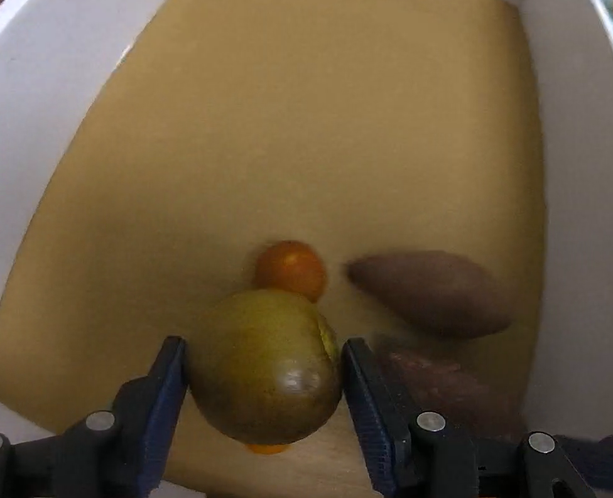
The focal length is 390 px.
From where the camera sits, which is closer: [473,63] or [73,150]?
[73,150]

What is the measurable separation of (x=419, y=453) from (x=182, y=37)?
0.252m

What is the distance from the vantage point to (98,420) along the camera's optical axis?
0.070m

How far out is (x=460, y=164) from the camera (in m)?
0.221

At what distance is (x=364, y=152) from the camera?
0.692 feet

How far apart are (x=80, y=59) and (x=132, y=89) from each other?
0.040 m

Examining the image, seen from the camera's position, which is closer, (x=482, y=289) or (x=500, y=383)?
(x=482, y=289)

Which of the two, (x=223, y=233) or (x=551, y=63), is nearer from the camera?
(x=223, y=233)

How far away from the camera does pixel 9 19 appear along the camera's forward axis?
0.329 feet

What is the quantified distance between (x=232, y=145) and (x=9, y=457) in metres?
0.177

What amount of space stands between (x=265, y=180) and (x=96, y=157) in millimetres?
94

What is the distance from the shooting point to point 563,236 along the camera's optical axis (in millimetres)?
202

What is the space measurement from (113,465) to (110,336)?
0.114 metres

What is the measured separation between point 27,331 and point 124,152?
4.25 inches

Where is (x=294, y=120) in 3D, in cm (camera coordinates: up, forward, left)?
(7.2, 20.9, 0.6)

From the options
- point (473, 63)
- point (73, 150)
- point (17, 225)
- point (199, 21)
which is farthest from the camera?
point (473, 63)

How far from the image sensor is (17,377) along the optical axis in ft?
0.482

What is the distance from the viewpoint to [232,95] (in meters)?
0.208

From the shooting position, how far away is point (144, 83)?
0.659 ft

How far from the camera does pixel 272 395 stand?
0.296 ft

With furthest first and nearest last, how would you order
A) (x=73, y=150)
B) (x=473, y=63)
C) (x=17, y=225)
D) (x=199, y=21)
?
(x=473, y=63), (x=199, y=21), (x=73, y=150), (x=17, y=225)

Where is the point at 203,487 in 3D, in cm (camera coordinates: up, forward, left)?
(-11.1, 15.1, 4.5)

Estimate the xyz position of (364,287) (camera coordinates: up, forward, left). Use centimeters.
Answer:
(-1.9, 18.4, -2.8)
